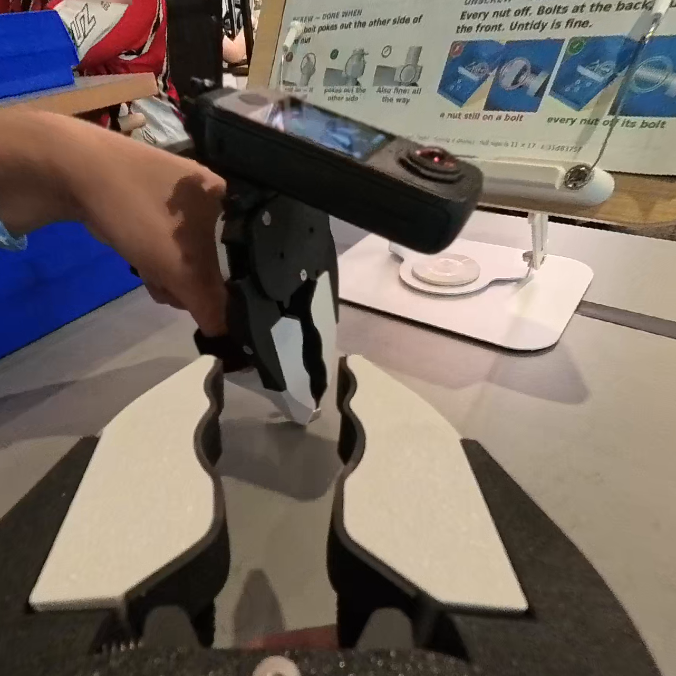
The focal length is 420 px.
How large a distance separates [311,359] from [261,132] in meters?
0.140

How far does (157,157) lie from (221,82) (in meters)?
1.419

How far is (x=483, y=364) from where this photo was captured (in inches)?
13.22

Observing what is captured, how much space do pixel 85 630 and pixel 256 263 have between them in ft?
0.531

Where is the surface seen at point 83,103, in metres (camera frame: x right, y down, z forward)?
(-0.425, -0.382, 0.705)

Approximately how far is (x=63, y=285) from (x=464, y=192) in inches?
14.57

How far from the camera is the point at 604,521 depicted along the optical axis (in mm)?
229

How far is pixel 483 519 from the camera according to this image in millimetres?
75

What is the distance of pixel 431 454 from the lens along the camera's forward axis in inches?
3.53

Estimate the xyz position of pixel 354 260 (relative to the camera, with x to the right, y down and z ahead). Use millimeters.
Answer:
(13, -79, 476)

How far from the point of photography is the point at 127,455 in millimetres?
79

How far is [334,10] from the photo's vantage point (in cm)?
33.6

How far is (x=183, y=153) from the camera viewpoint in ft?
3.513

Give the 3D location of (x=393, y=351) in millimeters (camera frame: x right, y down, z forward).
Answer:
(42, 13, 351)

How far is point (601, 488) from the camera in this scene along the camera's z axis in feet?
0.805

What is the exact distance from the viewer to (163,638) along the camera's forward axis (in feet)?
0.162
